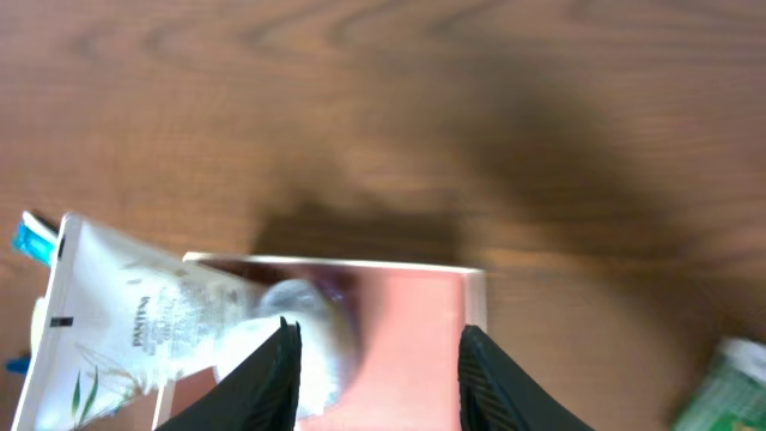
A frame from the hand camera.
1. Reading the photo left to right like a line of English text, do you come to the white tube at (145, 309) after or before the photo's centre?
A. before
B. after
A.
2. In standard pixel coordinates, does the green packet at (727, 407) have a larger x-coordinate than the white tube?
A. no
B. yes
B.
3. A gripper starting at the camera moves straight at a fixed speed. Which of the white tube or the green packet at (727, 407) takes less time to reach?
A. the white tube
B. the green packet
A.
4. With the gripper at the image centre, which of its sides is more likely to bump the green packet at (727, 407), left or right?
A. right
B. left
A.
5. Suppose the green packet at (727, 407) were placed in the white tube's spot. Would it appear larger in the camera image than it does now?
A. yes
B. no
A.
